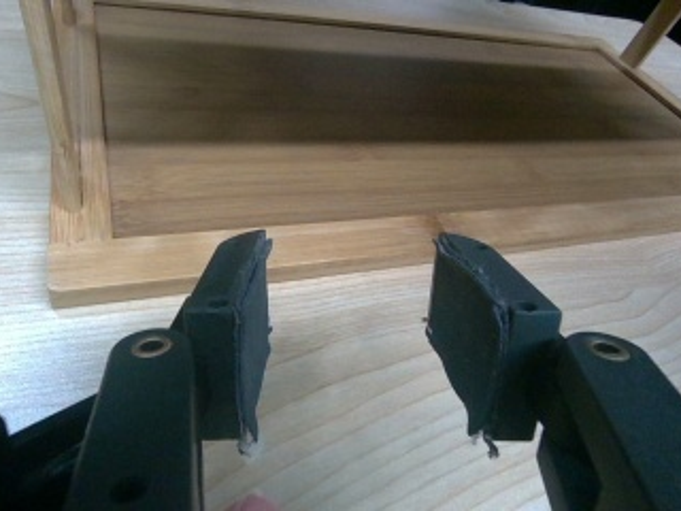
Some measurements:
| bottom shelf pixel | x=390, y=182 |
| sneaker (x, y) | not visible |
